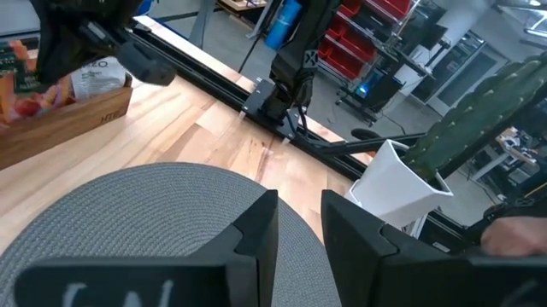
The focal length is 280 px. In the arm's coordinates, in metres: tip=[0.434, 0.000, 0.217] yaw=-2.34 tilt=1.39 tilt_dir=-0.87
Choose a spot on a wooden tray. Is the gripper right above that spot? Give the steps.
Wooden tray: at (32, 136)
Where the gripper would land: below the image
Error right in the image ≈ -0.195 m
Error up in the image ≈ 0.162 m
Image right, in the arm's axes = (cos(yaw), sin(yaw)) = (cos(-2.34), sin(-2.34)) = (-0.696, -0.718)
Image up, in the arm's axes = (-sin(yaw), cos(yaw)) = (0.718, -0.696)
Move = error right * image right + error up * image up = -0.195 * (-0.696, -0.718) + 0.162 * (0.718, -0.696) = (0.252, 0.027) m
Target = tip + move = (0.434, 0.000) + (0.252, 0.027) = (0.686, 0.027) m
Distance to move = sqrt(0.252^2 + 0.027^2) = 0.253 m
Lined up (within 0.02 m)? 0.253 >= 0.02, so no
